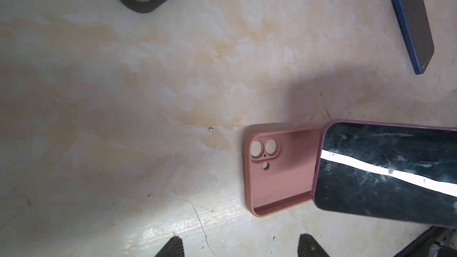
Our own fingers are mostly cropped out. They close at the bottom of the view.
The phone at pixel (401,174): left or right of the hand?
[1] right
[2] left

[1] right

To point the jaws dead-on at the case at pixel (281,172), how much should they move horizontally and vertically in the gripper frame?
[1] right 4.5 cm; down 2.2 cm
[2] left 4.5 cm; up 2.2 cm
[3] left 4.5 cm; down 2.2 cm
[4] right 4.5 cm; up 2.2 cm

[1] right 4.5 cm; down 2.2 cm

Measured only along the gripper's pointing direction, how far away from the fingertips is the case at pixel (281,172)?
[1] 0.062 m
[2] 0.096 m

[2] 0.096 m

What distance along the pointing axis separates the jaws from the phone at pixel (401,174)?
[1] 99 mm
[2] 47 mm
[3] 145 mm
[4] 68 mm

[2] 47 mm

